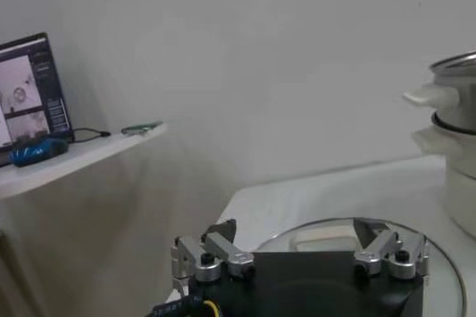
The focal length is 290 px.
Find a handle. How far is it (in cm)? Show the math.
Location: (433, 95)
Edges: (407, 92), (459, 100)
Size in pixels = sqrt((459 - 407)^2 + (100 - 92)^2) = 53 px
Real size: about 6.4 cm
Distance from the camera = focal length * real size / size in pixels = 290 * 6.4 / 53 = 35.0 cm
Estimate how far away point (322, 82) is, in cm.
66.4
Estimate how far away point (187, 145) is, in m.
0.751
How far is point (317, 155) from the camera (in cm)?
71.5
